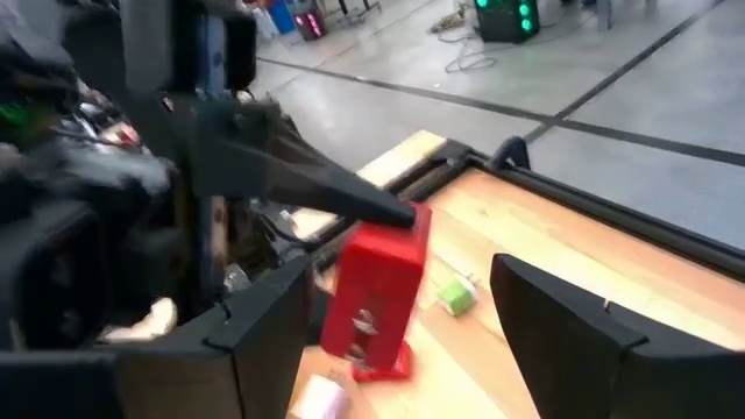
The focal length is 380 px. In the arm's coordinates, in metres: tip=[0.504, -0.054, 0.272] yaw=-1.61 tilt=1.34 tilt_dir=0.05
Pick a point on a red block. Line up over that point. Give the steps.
Red block: at (384, 251)
Where the gripper would land: below the image
Gap right in the image ≈ -0.006 m
Gap up in the image ≈ 0.011 m
Image right, in the arm's axes = (cos(yaw), sin(yaw)) = (cos(-1.61), sin(-1.61)) = (-0.039, -0.999)
Image up, in the arm's axes = (-sin(yaw), cos(yaw)) = (0.999, -0.039)
Move = gap right · image right + gap up · image up = -0.006 · (-0.039, -0.999) + 0.011 · (0.999, -0.039) = (0.011, 0.006) m
Target = tip + move = (0.504, -0.054) + (0.011, 0.006) = (0.515, -0.048) m
Length of the move = √(0.011² + 0.006²) = 0.013 m
Lined up already (within 0.02 m)? 0.013 < 0.02, so yes
